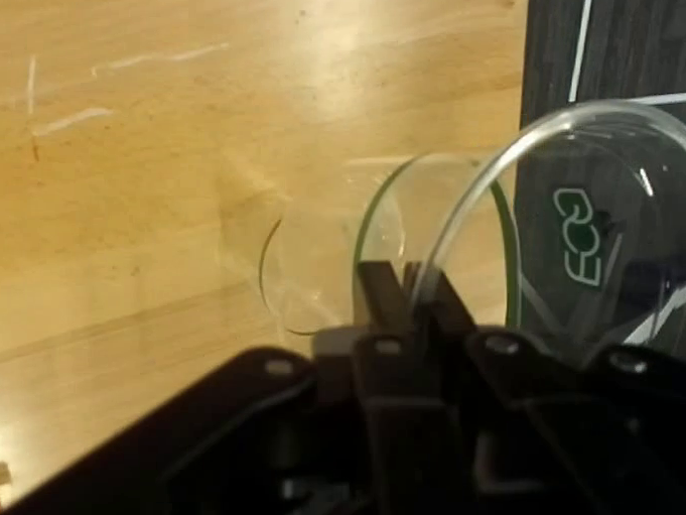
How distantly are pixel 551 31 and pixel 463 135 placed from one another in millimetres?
1416

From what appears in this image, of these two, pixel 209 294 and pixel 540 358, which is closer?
pixel 540 358

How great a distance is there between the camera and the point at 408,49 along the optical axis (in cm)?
47.4

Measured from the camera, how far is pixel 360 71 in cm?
45.9

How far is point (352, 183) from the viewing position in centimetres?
48.3

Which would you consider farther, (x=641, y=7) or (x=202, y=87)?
(x=641, y=7)

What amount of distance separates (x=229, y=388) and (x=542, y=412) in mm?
45

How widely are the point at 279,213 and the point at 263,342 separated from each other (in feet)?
0.29

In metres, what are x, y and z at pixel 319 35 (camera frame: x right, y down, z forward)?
(-0.014, -0.129, 0.436)

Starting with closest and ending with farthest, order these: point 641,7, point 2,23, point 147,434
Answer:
point 147,434, point 2,23, point 641,7

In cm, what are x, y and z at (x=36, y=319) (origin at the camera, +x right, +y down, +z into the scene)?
(-16.9, 3.4, 39.6)

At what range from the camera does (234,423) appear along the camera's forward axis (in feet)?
0.34

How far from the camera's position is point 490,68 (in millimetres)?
515

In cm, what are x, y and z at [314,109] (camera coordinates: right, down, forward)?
(-1.8, -8.9, 44.9)

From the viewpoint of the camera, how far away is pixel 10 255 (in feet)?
1.24

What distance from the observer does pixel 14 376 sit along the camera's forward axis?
399 mm

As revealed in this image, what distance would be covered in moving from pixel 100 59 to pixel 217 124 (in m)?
0.07

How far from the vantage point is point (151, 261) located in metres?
0.42

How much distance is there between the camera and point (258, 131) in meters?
0.43

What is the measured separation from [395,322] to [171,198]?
0.30 metres

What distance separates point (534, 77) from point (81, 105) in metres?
1.61

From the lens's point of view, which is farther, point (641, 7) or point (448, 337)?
point (641, 7)

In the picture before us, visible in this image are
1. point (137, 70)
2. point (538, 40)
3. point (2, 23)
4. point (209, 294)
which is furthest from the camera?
point (538, 40)
